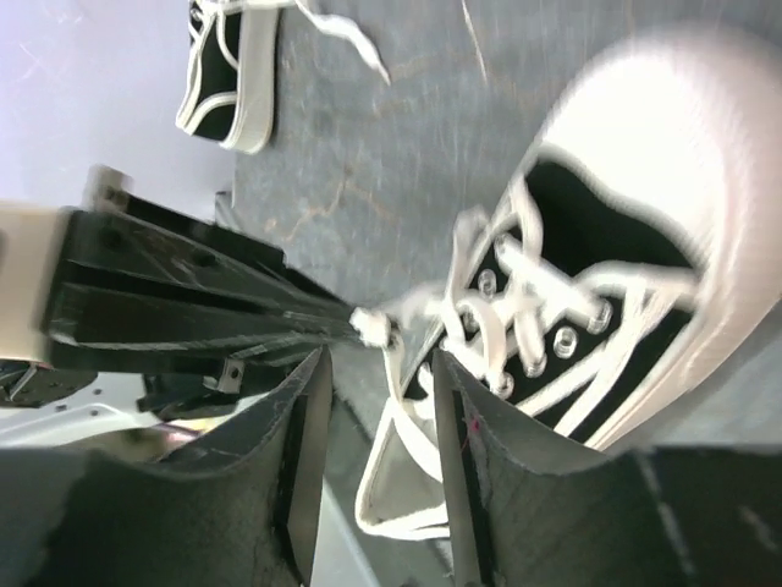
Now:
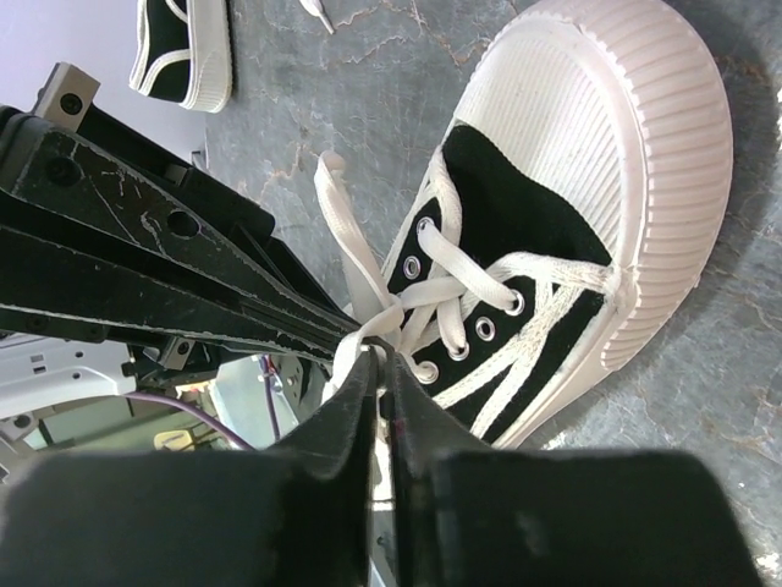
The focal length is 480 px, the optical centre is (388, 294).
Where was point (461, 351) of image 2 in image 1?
[538, 363]
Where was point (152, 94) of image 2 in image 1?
[196, 133]
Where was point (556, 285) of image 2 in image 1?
[647, 297]
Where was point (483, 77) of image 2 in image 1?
[570, 110]
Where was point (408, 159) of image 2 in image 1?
[464, 192]
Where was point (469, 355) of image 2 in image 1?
[547, 366]
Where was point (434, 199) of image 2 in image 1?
[515, 221]
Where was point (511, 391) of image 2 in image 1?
[590, 405]
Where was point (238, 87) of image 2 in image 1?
[278, 130]
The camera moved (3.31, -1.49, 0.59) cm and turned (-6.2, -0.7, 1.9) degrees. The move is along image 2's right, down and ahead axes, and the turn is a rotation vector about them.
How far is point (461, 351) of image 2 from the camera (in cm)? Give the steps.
Same point in image 1: (538, 363)
Lens distortion: small
Without the rotation = (538, 363) rotated by (6.2, 0.7, -1.9) degrees = (544, 306)
Parallax in x = 544 − 461 = 83 px
Pixels from centre = 544 − 388 = 156 px
Depth = (focal length × move right − pixels from centre × move ahead) / parallax = (480 × 3.31 − 156 × 0.59) / 83 = (1588.8 − 92.04) / 83 = 1496.76 / 83 = 18.0 cm
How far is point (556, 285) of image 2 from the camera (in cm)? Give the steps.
Same point in image 1: (647, 297)
Lens distortion: small
Without the rotation = (647, 297) rotated by (6.2, 0.7, -1.9) degrees = (655, 236)
Parallax in x = 655 − 556 = 99 px
Pixels from centre = 655 − 388 = 267 px
Depth = (focal length × move right − pixels from centre × move ahead) / parallax = (480 × 3.31 − 267 × 0.59) / 99 = (1588.8 − 157.53) / 99 = 1431.27 / 99 = 14.5 cm
